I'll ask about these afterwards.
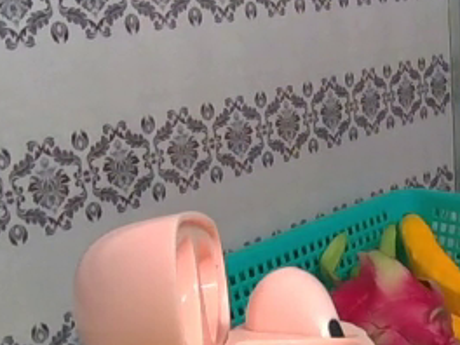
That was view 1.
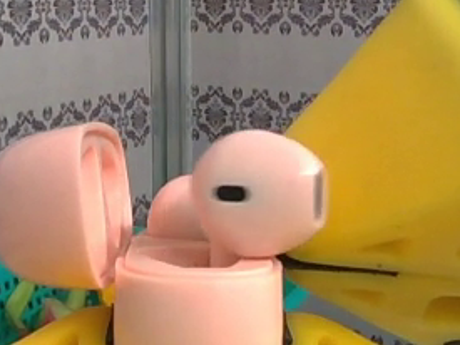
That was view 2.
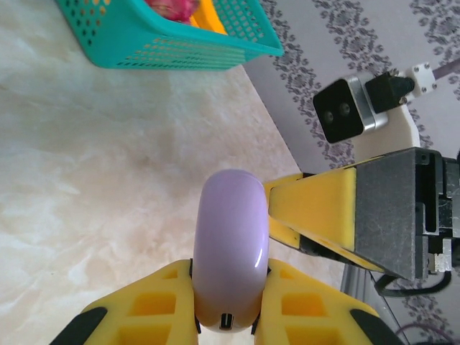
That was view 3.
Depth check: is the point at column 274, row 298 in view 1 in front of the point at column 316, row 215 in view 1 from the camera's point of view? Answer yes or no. Yes.
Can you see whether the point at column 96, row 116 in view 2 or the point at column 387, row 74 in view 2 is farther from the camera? The farther one is the point at column 96, row 116 in view 2.
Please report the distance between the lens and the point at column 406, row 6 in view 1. That's 741mm.
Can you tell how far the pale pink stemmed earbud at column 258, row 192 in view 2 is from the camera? Around 76mm.
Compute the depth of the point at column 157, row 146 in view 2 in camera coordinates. It's about 821mm away.
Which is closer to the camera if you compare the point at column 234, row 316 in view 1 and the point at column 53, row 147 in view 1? Should be the point at column 53, row 147 in view 1.
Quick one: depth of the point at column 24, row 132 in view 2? 632mm.
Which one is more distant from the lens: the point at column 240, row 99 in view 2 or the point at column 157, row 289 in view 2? That would be the point at column 240, row 99 in view 2.
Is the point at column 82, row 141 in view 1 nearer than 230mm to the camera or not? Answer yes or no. No.
